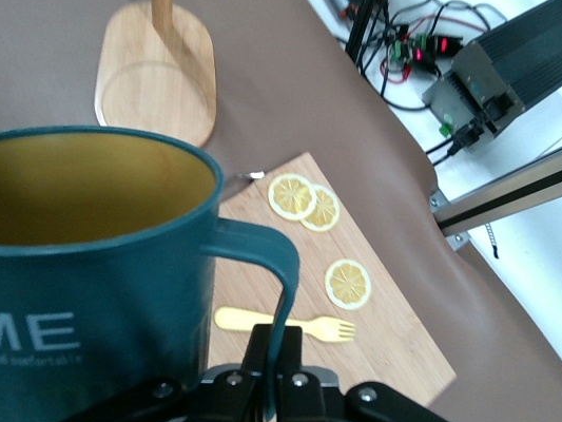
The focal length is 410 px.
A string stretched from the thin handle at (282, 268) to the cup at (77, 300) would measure 2.0 in.
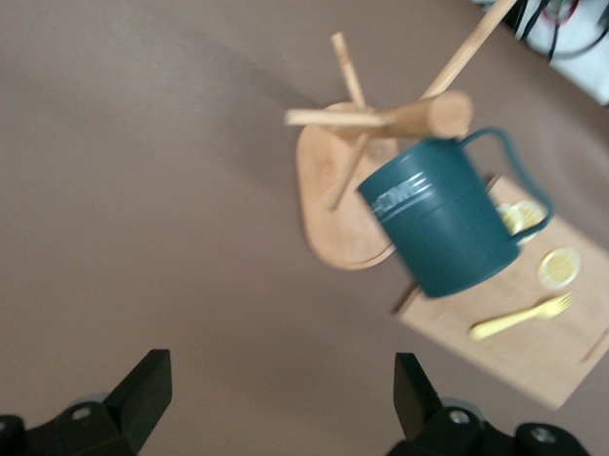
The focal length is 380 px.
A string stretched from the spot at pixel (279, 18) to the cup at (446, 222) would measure 13.8 in.
